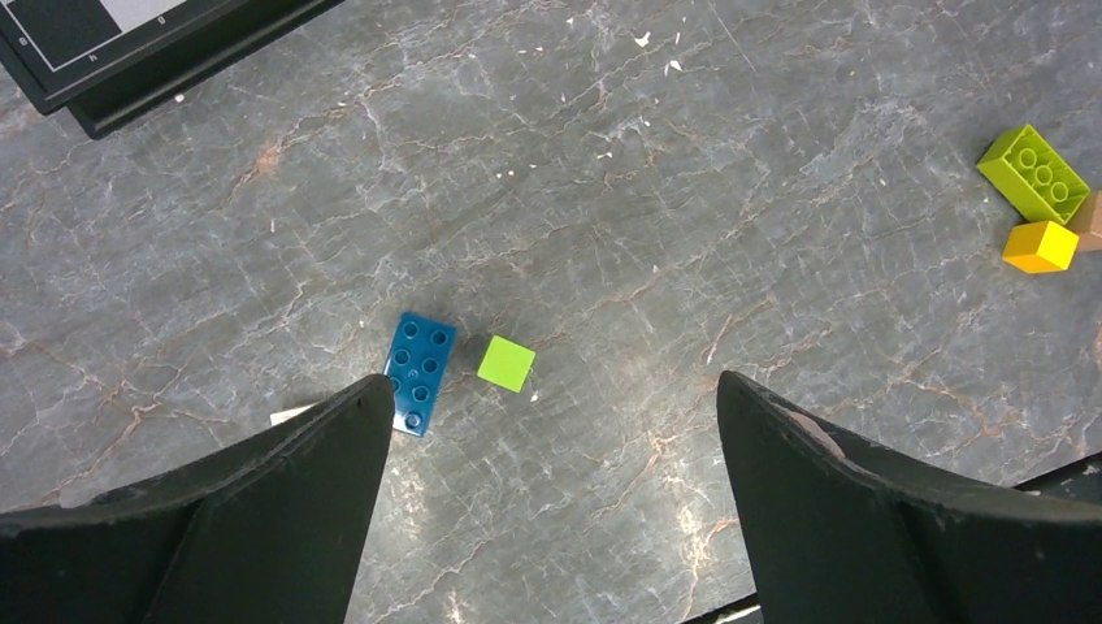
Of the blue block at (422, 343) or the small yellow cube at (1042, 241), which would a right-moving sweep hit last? the small yellow cube
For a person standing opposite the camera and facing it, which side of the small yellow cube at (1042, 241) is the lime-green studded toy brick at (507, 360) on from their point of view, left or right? right
